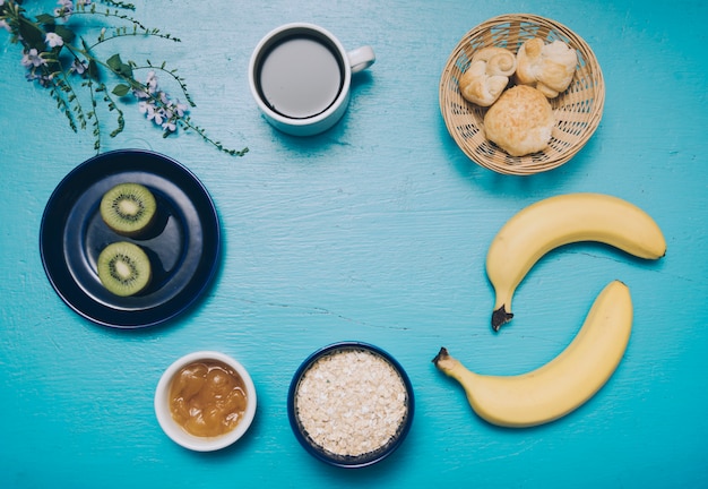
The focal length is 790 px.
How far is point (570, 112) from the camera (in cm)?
74.3
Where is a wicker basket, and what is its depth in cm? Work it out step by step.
Location: (564, 105)
Endpoints: (440, 85), (602, 106)
Apparent size = sqrt((602 - 440)**2 + (106 - 85)**2) = 163 px
Actual size ~ 15.2 cm
Depth = focal length * actual size / apparent size = 790 * 15.2 / 163 = 73.7 cm
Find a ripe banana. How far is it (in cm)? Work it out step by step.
Location: (555, 374)
Endpoints: (476, 412), (630, 326)
Apparent size = sqrt((630 - 476)**2 + (412 - 326)**2) = 176 px
Actual size ~ 16.5 cm
Depth = focal length * actual size / apparent size = 790 * 16.5 / 176 = 74.1 cm
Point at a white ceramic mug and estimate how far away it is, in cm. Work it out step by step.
Location: (304, 77)
Endpoints: (258, 105), (368, 45)
Apparent size = sqrt((368 - 258)**2 + (105 - 45)**2) = 125 px
Actual size ~ 11.3 cm
Depth = focal length * actual size / apparent size = 790 * 11.3 / 125 = 71.4 cm
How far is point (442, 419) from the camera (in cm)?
75.7
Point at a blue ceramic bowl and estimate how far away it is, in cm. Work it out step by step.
Location: (335, 391)
Endpoints: (293, 431), (409, 382)
Apparent size = sqrt((409 - 293)**2 + (431 - 382)**2) = 126 px
Actual size ~ 11.4 cm
Depth = focal length * actual size / apparent size = 790 * 11.4 / 126 = 71.5 cm
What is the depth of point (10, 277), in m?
0.755
